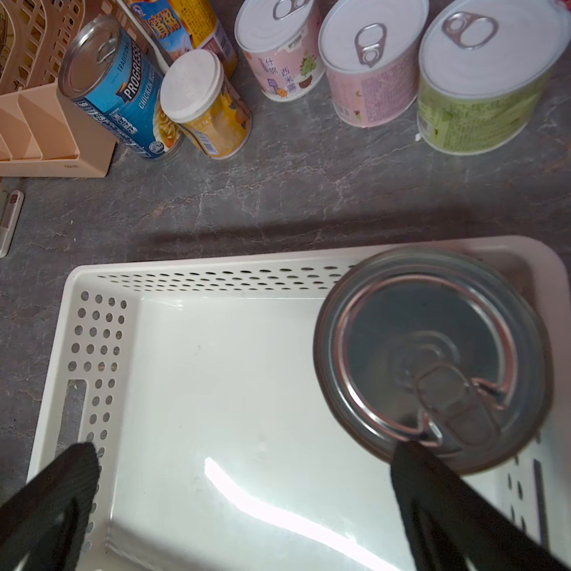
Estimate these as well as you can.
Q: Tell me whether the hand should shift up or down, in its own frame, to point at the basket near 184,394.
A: down
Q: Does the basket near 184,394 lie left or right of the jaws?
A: left
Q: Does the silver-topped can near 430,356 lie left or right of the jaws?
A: right
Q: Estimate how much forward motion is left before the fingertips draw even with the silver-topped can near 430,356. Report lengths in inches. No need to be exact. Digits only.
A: 2
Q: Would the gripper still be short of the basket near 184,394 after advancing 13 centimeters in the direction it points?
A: yes
